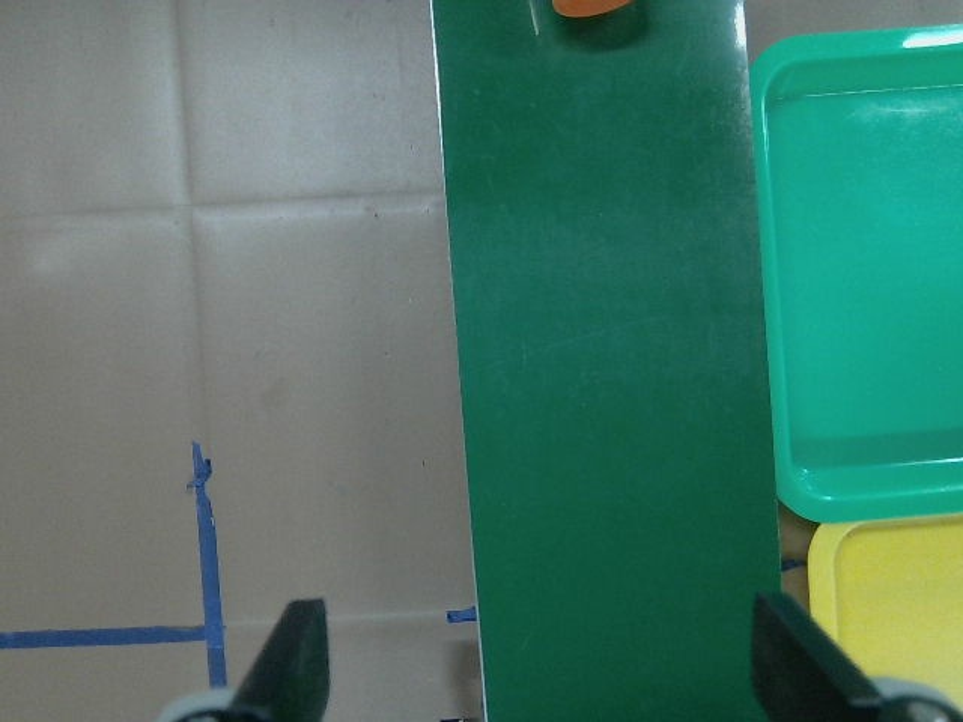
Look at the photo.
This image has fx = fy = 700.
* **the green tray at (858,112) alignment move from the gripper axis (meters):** right by 0.202; up by 0.179
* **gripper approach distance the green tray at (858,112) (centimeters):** 25.5
